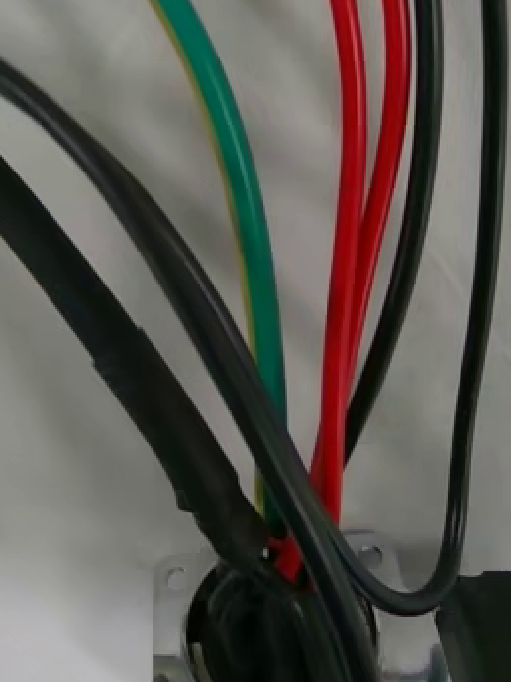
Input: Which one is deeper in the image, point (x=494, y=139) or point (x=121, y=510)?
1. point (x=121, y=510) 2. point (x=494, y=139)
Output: 1
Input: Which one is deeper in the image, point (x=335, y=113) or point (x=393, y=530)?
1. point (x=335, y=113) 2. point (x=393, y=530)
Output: 2
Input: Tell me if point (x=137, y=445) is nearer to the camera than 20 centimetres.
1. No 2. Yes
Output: 2
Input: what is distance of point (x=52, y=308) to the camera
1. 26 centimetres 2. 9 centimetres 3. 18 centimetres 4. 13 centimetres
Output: 2
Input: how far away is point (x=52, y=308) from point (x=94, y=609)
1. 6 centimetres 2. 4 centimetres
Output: 2
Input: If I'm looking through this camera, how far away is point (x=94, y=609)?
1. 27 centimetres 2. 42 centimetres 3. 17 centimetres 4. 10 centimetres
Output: 4
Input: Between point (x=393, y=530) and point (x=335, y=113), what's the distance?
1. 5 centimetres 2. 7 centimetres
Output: 1
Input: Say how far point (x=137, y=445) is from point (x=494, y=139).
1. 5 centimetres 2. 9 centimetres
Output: 1
